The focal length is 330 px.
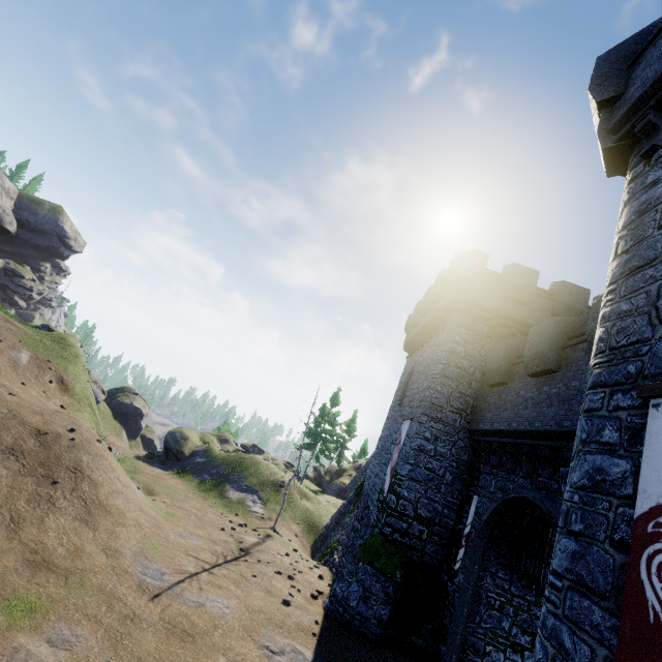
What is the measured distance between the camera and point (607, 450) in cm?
479

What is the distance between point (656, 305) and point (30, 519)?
15.7 metres

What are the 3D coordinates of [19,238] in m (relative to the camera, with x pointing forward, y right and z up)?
(66.19, -62.36, 18.51)

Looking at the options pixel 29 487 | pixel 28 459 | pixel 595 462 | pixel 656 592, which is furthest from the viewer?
pixel 28 459

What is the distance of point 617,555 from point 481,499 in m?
9.85

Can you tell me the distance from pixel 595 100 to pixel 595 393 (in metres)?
7.18

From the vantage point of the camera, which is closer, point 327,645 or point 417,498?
point 327,645

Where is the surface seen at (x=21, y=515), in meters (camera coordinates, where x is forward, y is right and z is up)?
(9.67, -9.05, -5.40)

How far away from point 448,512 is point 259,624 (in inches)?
335

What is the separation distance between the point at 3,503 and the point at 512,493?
15470 mm

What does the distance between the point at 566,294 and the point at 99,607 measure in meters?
21.0

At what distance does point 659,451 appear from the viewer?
13.0ft

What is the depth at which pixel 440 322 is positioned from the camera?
18.8 meters

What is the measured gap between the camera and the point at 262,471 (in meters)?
26.4

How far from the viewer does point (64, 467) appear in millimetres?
12078

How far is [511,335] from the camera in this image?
1647 centimetres

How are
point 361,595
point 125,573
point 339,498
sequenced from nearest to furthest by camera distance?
point 125,573, point 361,595, point 339,498

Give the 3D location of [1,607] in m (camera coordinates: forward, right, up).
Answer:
(7.12, -7.09, -5.96)

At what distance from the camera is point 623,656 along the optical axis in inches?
138

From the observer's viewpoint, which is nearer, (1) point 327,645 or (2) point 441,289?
(1) point 327,645

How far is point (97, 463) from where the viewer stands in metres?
13.3

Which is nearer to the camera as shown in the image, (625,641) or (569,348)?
(625,641)

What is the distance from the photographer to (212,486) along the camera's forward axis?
23.7 m
